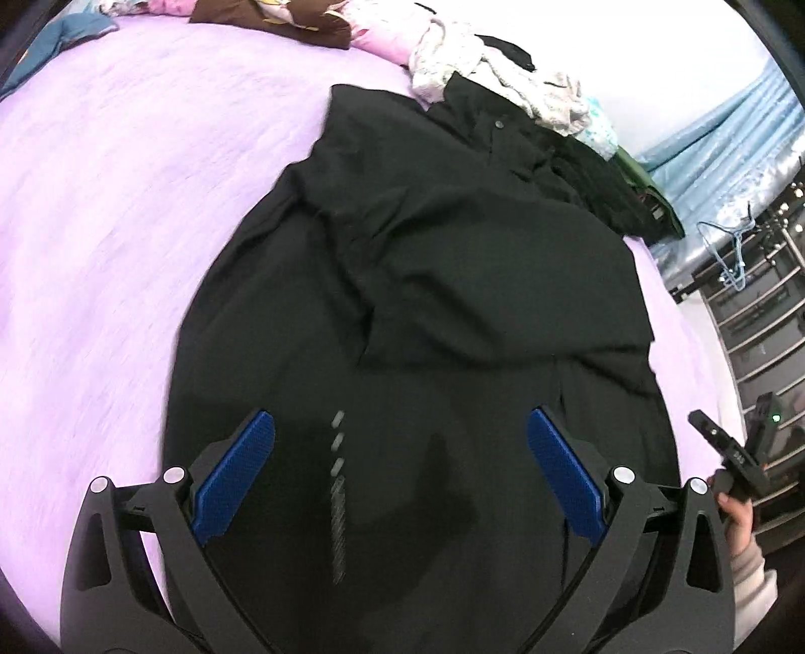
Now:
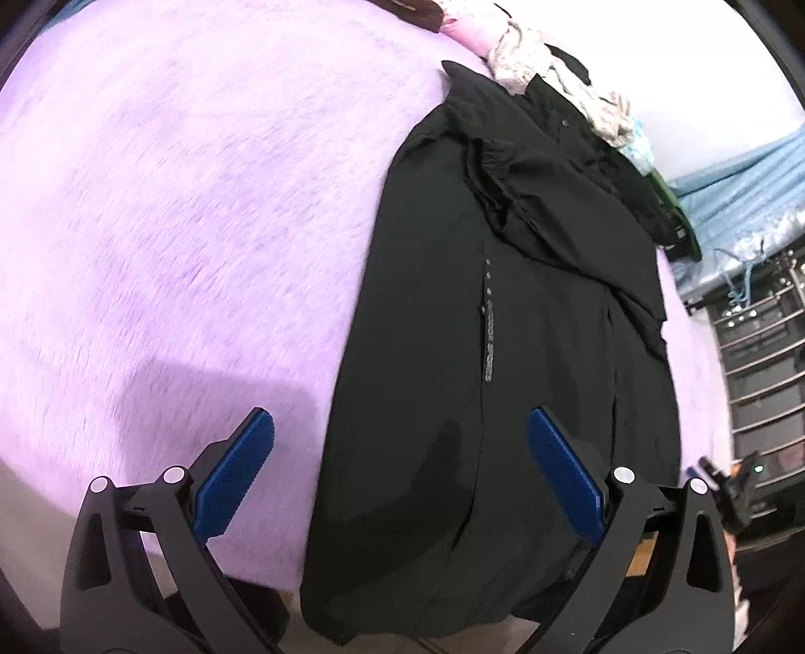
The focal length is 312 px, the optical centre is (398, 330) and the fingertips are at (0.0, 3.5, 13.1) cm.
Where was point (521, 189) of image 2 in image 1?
[407, 267]
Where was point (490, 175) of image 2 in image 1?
[346, 266]
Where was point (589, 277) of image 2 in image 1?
[528, 363]
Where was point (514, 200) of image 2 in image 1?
[387, 295]
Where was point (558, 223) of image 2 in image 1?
[464, 305]
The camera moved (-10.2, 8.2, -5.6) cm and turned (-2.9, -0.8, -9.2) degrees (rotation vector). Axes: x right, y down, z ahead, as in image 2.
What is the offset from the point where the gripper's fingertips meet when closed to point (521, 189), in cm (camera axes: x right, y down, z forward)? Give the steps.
Same point in image 1: (407, 267)
Lens distortion: too large to triangulate
Estimated depth: about 25.0 cm
Right of the camera: about 11.4 cm
Down from the camera: about -13.0 cm
From the fingertips = (right, down, depth) - fingertips = (11.4, -13.0, 25.0) - (0.0, 3.5, 13.1) = (11.4, -16.5, 11.9) cm
Would the fingertips close on that exact spot? no
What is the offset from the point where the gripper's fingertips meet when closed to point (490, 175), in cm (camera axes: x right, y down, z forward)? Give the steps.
Same point in image 1: (346, 266)
Lens distortion: too large to triangulate
Estimated depth: about 23.4 cm
Right of the camera: about 7.9 cm
Down from the camera: about -13.3 cm
From the fingertips = (right, down, depth) - fingertips = (7.9, -13.3, 23.4) - (0.0, 3.5, 13.1) = (7.9, -16.8, 10.3) cm
Would the fingertips close on that exact spot? no
